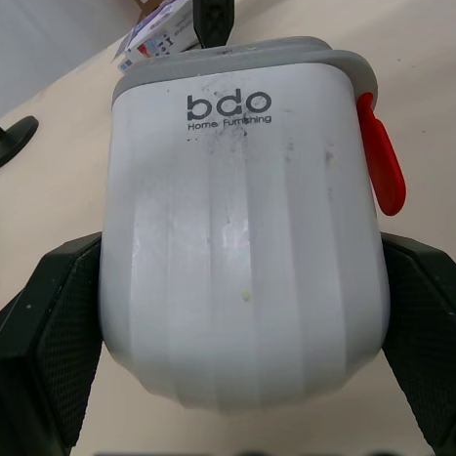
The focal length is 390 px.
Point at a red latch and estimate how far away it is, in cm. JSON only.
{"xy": [384, 170], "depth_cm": 9.1}
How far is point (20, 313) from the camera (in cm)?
6.4
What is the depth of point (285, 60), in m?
0.089
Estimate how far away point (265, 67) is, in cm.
8.9
